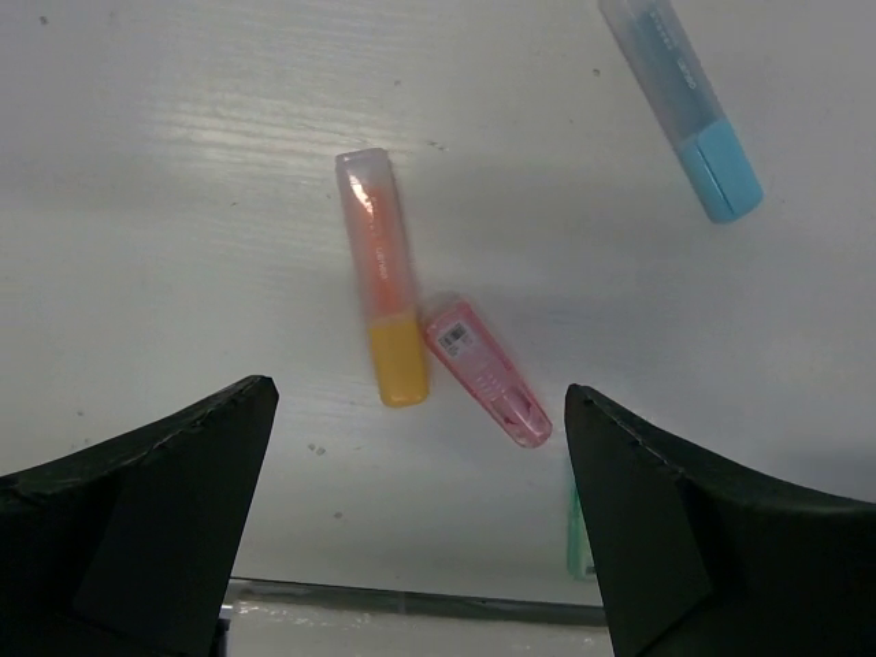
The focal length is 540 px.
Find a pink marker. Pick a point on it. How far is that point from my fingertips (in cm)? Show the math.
Where the fingertips would meet: pixel (416, 393), depth ≈ 14.9 cm
Pink marker: pixel (460, 341), depth ≈ 25.1 cm
Forward = object depth − fingertip depth = 25.1 − 14.9 = 10.2 cm
Right of the fingertips ≈ 1.7 cm
Down from the fingertips ≈ -1.3 cm
Distance = √(forward² + right² + down²) = √(10.2² + 1.7² + (-1.3)²) = 10.4 cm
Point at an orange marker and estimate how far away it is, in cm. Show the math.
Location: (366, 184)
Opposite edges: (360, 151), (409, 403)
Apparent span = √((409 − 360)² + (403 − 151)²) = 257 px
Actual span ≈ 11.6 cm
Distance from the camera = focal length × actual span / apparent span = 540 × 11.6 / 257 = 24.4 cm
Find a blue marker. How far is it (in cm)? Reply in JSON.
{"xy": [646, 26], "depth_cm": 22.2}
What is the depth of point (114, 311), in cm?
25.2
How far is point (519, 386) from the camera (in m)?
0.263
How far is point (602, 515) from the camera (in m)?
0.115
